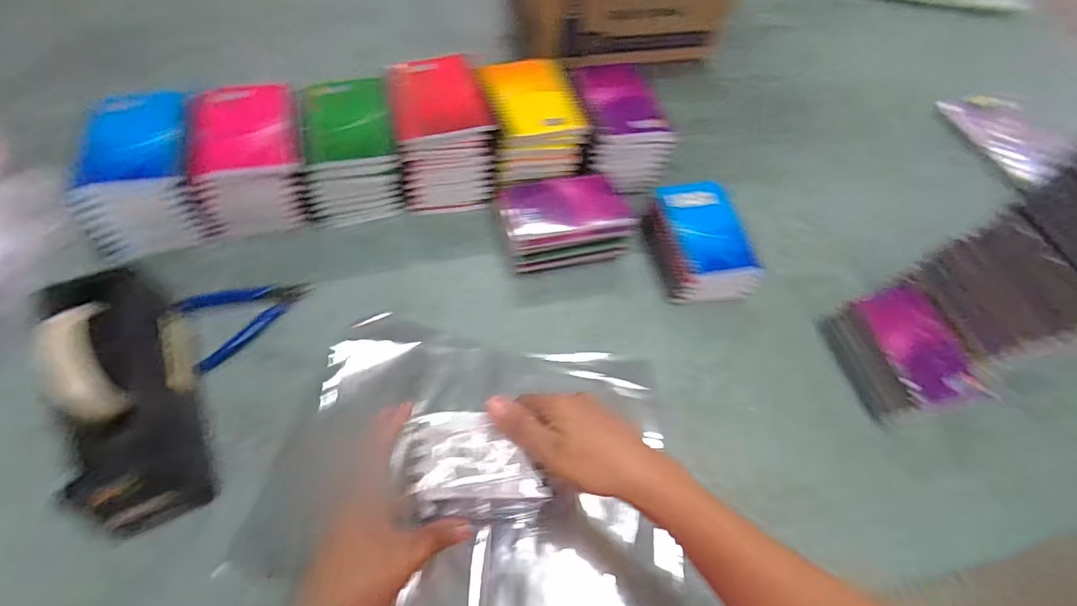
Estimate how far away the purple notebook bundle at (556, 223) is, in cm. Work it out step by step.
Edges: (501, 237), (635, 215)
Physical size ~ 16.1 cm
Size in pixels = sqrt((635 - 501)**2 + (237 - 215)**2) = 136 px
Focal length ~ 490 px
Depth = focal length * physical size / size in pixels = 490 * 16.1 / 136 = 58.0 cm
